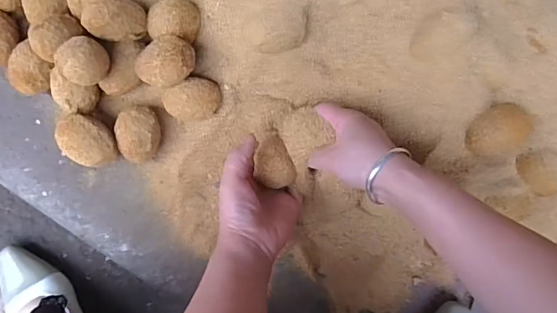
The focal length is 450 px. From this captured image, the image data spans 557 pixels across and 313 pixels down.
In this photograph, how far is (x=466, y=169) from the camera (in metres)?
0.489

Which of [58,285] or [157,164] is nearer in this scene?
[157,164]

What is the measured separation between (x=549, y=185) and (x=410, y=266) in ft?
0.578

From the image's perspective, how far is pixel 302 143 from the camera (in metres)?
0.444

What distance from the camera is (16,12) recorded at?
0.507 meters

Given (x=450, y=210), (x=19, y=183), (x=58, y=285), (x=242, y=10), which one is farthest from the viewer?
(x=58, y=285)

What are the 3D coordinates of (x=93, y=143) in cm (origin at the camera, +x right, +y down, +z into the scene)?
(-19.4, -1.3, 47.0)

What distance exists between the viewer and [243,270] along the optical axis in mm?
378

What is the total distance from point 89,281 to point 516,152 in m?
0.559

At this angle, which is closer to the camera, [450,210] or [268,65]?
[450,210]

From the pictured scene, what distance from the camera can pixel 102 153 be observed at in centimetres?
47.4

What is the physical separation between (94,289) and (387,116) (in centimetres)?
45.2

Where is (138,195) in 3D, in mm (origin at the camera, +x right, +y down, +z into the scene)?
(-159, 45, 511)

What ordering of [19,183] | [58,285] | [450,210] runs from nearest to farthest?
1. [450,210]
2. [19,183]
3. [58,285]

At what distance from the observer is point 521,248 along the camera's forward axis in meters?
0.330

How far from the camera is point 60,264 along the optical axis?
609mm

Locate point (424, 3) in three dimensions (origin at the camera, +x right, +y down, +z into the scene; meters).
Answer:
(0.142, -0.149, 0.437)

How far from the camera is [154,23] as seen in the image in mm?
475

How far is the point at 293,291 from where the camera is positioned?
0.524 meters

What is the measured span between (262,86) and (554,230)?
1.260ft

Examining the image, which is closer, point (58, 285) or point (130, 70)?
point (130, 70)

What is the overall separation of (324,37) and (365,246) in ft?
0.781

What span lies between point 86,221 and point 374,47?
372 mm
